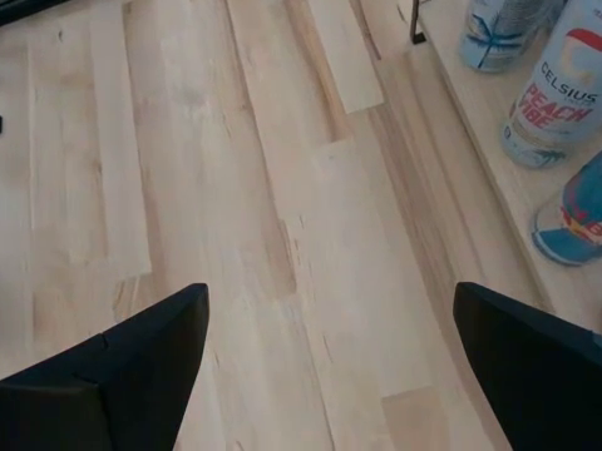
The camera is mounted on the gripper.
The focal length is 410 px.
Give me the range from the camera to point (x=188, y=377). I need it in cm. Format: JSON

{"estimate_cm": 9}

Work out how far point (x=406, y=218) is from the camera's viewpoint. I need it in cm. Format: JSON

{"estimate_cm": 38}

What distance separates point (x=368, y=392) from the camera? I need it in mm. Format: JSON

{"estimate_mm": 340}

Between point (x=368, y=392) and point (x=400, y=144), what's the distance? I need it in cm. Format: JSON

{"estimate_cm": 23}

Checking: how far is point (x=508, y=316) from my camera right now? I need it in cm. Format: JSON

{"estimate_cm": 8}

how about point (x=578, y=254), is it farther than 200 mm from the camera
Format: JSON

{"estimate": true}

